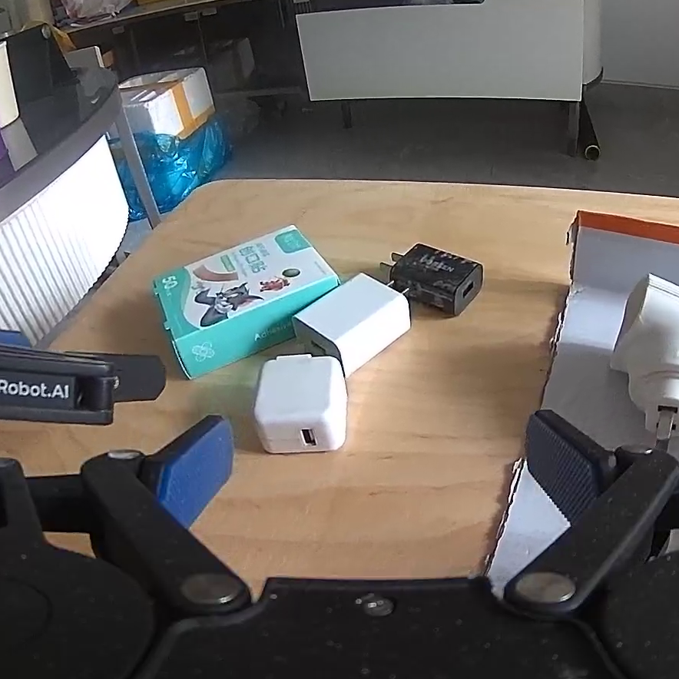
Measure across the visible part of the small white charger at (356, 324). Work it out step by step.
Real size: about 4.2 cm
Endpoints: (330, 291), (379, 352)
Apparent size = sqrt((379 - 330)^2 + (352 - 291)^2) = 78 px
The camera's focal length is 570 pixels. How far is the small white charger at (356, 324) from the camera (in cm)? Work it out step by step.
Depth = focal length * real size / apparent size = 570 * 4.2 / 78 = 30.7 cm
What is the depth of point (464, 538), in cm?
21.5
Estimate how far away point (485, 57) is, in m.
1.080
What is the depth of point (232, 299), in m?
0.306
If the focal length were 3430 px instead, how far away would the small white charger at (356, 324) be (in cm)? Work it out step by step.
Depth = focal length * real size / apparent size = 3430 * 4.2 / 78 = 184.7 cm
